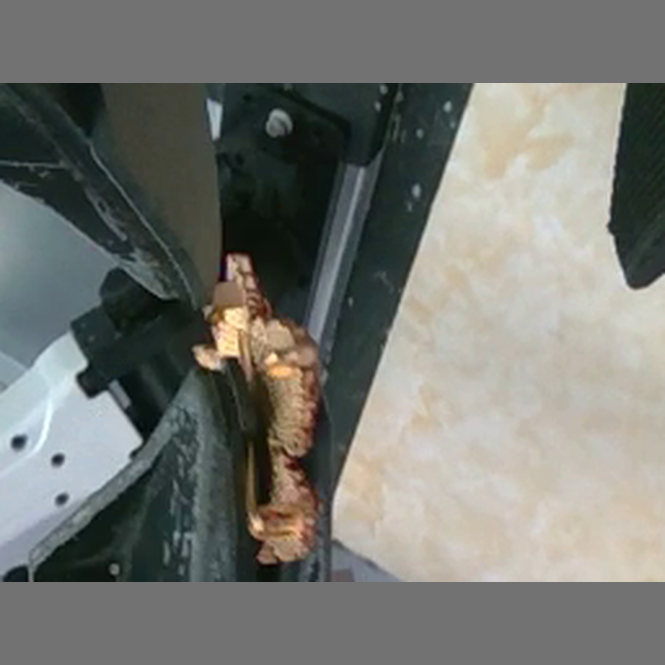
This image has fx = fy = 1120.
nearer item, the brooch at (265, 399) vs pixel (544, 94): The brooch at (265, 399)
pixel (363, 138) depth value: 56 centimeters
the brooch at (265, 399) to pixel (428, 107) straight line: 39 centimeters
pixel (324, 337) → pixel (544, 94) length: 23 centimeters
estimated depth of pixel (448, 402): 65 centimeters
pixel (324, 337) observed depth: 67 centimeters
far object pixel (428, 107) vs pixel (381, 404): Pixel (381, 404)
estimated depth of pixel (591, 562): 67 centimeters
